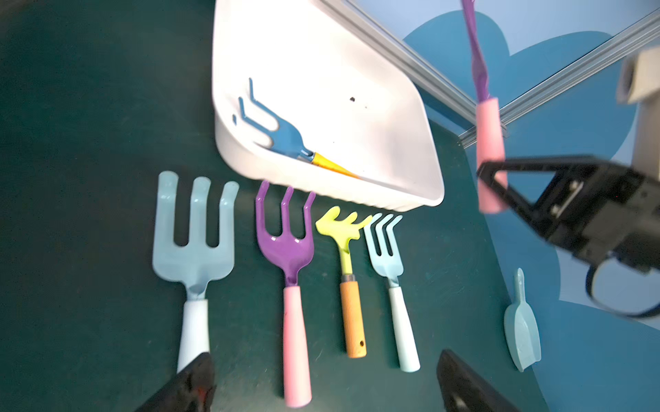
To withdraw sideways from the pink handle located at (296, 362), should the gripper move to the left or to the right? Answer: Right
Is the yellow handle located at (354, 328) horizontally offset to the right of the gripper? Answer: Yes
